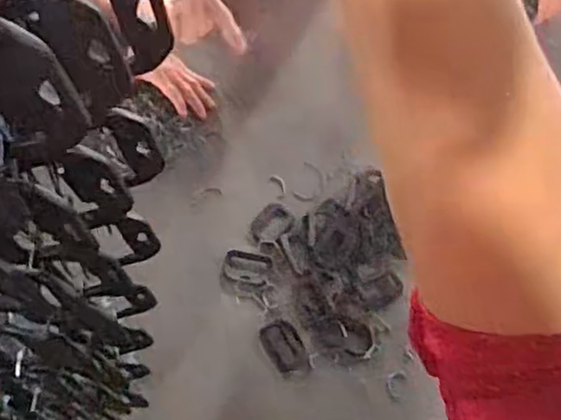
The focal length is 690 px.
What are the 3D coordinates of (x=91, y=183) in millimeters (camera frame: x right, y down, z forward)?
(-74, -10, 268)

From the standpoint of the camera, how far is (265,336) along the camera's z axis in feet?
2.769

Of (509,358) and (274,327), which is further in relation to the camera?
(274,327)

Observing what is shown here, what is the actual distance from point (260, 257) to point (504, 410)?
0.620 metres

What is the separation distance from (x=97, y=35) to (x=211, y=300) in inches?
25.98

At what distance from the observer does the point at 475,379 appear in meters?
0.288

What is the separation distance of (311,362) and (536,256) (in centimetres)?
61.8

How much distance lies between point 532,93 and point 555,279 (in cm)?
7.0

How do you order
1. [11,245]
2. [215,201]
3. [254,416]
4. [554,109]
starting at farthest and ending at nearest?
1. [215,201]
2. [254,416]
3. [11,245]
4. [554,109]

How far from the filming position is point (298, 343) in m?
0.844

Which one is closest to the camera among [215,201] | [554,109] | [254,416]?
[554,109]

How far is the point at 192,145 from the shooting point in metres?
0.957

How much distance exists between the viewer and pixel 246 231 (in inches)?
35.95

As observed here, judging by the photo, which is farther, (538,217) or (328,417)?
(328,417)

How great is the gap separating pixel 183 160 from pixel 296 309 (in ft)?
0.854

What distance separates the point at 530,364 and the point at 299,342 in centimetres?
58.1

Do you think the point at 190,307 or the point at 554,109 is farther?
the point at 190,307

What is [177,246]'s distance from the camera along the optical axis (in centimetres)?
88.2

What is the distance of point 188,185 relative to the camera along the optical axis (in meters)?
0.939

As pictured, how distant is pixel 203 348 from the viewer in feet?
2.714

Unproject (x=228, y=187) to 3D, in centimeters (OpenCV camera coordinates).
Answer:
(-7.2, -3.1, 94.5)

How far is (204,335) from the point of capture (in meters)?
0.833

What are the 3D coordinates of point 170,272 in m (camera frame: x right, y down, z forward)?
(-0.136, 0.077, 0.858)
